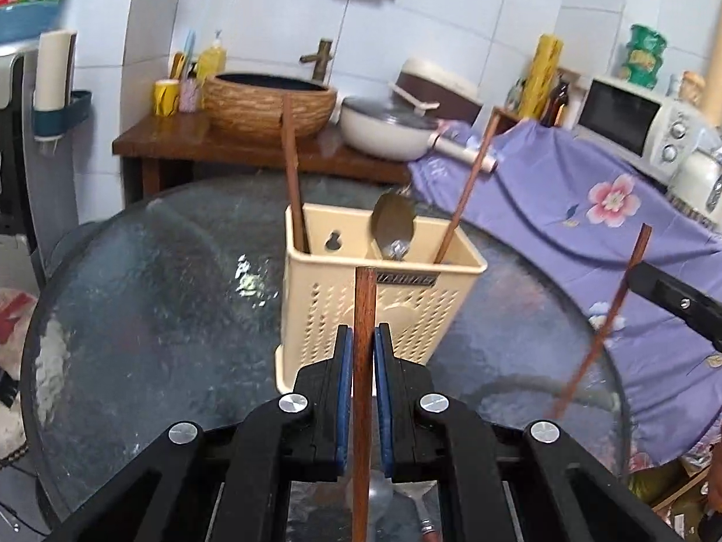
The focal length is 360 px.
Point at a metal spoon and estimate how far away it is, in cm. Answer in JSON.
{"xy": [393, 223], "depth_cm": 28.4}
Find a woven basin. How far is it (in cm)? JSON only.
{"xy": [270, 107], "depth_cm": 79.5}
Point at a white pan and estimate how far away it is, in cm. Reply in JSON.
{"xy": [389, 130], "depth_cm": 87.7}
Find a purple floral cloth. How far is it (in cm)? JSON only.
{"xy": [587, 212], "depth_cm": 84.3}
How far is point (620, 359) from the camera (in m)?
0.616
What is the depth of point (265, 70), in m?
1.112
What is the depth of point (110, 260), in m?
0.372
